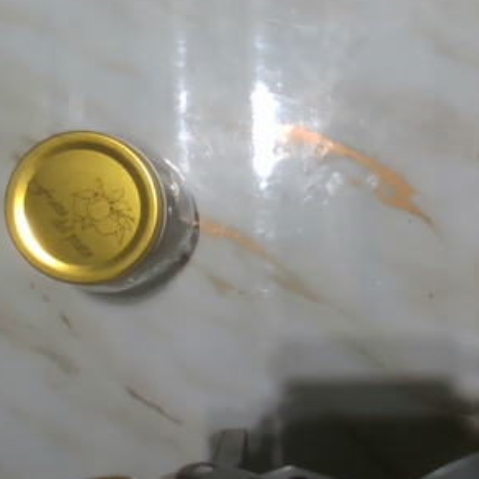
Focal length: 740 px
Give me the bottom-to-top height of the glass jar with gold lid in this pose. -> about 9.1 centimetres
